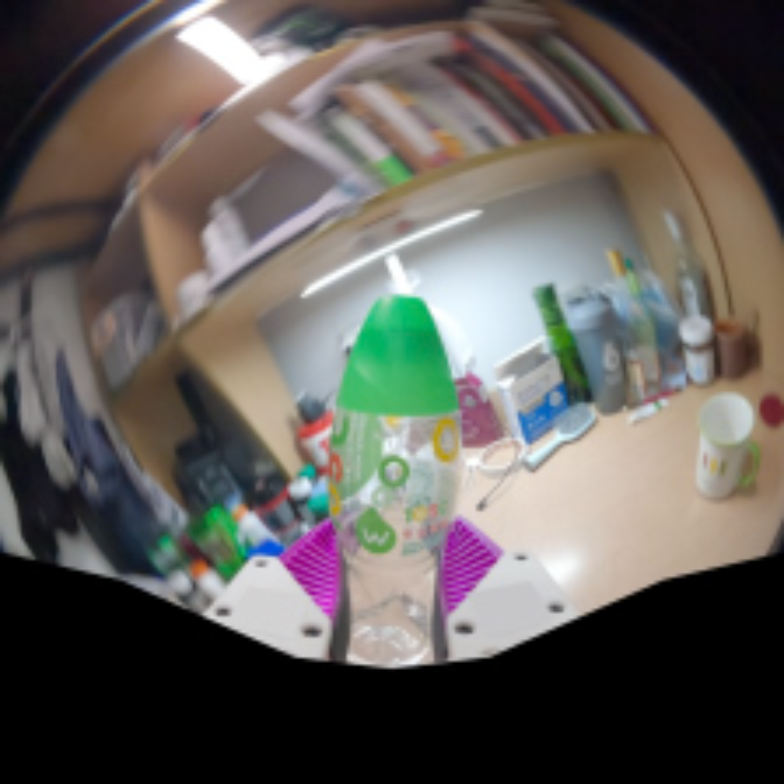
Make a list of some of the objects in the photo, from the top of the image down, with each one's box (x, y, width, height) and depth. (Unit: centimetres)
book: [322, 105, 91, 81]; 35.1 cm
green bottle: [532, 284, 60, 122]; 51.5 cm
gray bottle: [567, 294, 59, 119]; 41.0 cm
blue and white box: [497, 354, 70, 90]; 50.6 cm
green bottle: [189, 508, 56, 73]; 38.5 cm

